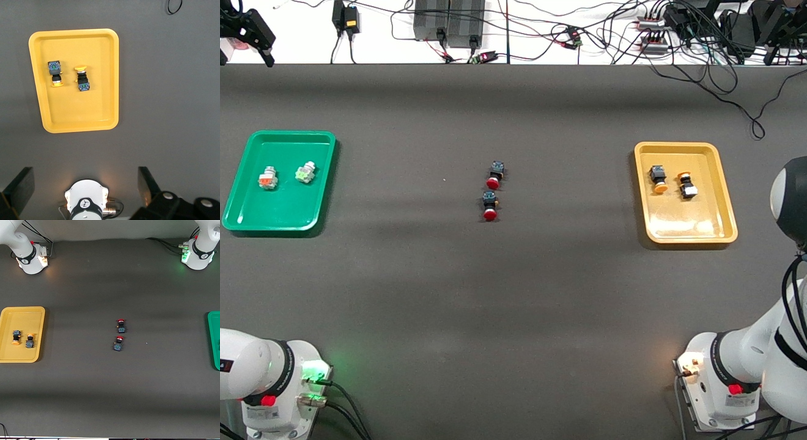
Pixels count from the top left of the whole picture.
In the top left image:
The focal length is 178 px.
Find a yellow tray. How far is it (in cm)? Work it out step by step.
Location: (79, 127)
Opposite edges: (73, 30), (78, 131)
Apparent span = sqrt((78 - 73)^2 + (131 - 30)^2) = 101 px
Real span ≈ 33.4 cm
Depth = focal length * real span / apparent span = 178 * 33.4 / 101 = 58.9 cm
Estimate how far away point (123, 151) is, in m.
0.71
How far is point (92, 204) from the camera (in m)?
0.66
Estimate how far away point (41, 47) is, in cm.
54.5
